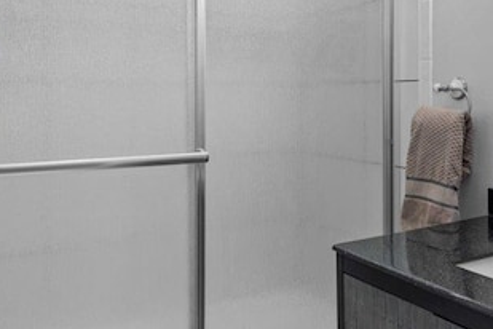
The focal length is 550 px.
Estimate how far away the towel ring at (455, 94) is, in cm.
161.5
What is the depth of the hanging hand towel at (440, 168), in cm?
153.7
